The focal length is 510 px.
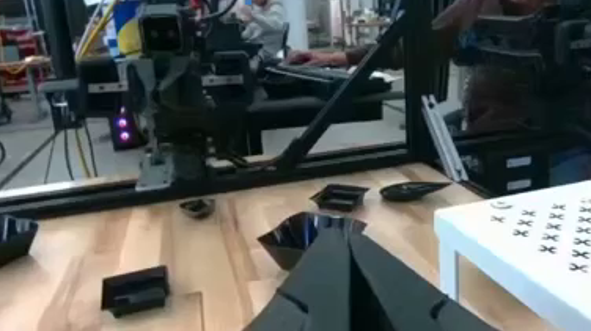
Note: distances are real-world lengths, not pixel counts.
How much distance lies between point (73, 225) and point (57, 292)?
119 mm

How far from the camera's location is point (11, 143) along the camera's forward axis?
341.9 centimetres

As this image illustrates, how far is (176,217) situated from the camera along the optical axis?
0.52 meters

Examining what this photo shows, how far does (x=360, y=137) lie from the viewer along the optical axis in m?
0.72

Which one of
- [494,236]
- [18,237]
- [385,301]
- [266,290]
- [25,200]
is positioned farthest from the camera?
[25,200]

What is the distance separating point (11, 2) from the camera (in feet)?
11.88

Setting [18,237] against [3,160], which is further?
[3,160]

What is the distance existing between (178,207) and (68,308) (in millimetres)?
173

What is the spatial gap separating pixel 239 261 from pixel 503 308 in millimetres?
209

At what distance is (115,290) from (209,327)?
0.09m

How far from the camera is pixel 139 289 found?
0.40 m

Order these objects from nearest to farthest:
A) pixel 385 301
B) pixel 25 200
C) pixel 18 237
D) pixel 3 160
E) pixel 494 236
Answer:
1. pixel 385 301
2. pixel 494 236
3. pixel 18 237
4. pixel 25 200
5. pixel 3 160

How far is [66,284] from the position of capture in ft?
1.36

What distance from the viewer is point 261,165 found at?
619 mm

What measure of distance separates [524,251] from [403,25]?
502 millimetres

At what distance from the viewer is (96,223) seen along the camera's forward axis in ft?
1.68

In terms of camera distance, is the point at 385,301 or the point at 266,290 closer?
the point at 385,301

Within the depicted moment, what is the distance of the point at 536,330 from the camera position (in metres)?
0.33

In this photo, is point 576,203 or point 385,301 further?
point 576,203

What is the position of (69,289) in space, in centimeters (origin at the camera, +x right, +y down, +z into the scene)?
(-18.0, 9.9, 40.9)

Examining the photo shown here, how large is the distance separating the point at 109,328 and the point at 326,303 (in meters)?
0.33

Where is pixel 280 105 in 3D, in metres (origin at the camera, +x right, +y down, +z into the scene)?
(-0.022, -0.091, 0.776)

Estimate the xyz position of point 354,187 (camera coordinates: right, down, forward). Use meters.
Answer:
(0.062, 0.023, 0.538)
